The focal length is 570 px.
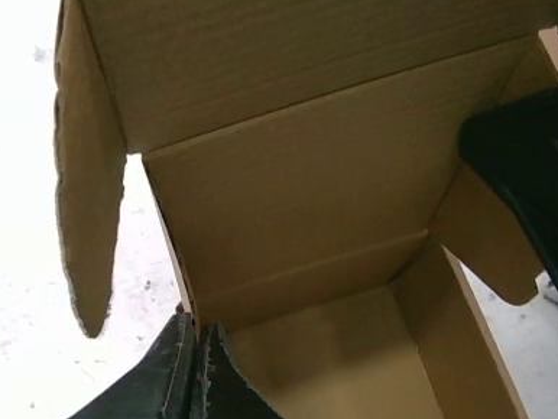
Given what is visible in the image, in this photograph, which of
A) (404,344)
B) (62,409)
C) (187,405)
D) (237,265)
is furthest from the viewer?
(404,344)

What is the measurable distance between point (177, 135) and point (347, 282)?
152 millimetres

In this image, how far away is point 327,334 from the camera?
0.275 meters

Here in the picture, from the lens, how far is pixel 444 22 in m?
0.125

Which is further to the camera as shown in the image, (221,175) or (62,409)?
(62,409)

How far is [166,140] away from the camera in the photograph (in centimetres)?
12.8

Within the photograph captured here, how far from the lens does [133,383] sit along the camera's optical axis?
0.307 ft

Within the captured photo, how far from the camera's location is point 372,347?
0.275 m

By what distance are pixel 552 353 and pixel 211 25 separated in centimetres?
26.1

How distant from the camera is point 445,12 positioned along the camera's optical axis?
123 millimetres

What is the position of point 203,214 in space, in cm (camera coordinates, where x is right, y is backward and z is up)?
(-2.2, -16.2, -0.2)

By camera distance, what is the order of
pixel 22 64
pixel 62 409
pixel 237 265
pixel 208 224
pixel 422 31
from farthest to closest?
pixel 22 64, pixel 62 409, pixel 237 265, pixel 208 224, pixel 422 31

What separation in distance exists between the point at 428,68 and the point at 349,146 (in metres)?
0.029

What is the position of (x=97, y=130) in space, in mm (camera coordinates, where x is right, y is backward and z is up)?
(-34, -104, 15)

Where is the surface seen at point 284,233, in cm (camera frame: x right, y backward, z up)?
(0.1, -19.2, -0.8)

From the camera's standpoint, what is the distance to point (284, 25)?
0.361ft

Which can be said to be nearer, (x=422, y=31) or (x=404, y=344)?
(x=422, y=31)

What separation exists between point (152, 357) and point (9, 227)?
0.727 ft

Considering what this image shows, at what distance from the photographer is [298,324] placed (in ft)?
0.906

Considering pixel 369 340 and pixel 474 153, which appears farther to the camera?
pixel 369 340

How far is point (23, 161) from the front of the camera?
31.3 cm

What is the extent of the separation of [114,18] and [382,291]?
0.718 feet
